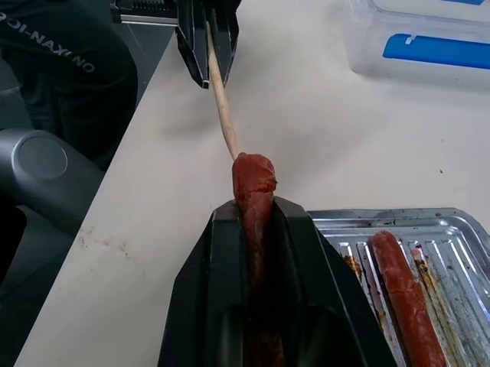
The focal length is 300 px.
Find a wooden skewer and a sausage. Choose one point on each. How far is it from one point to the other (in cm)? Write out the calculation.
Wooden skewer: at (218, 83), depth ≈ 15.0 cm
Sausage: at (423, 345), depth ≈ 15.1 cm
Difference across the image ≈ 16.8 cm
Depth difference = 15.1 - 15.0 = 0.1 cm
Distance = sqrt(difference across the image^2 + depth difference^2) = sqrt(16.8^2 + 0.1^2) = 16.8 cm
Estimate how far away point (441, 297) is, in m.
0.181
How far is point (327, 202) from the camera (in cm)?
21.7
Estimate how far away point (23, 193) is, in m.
0.338
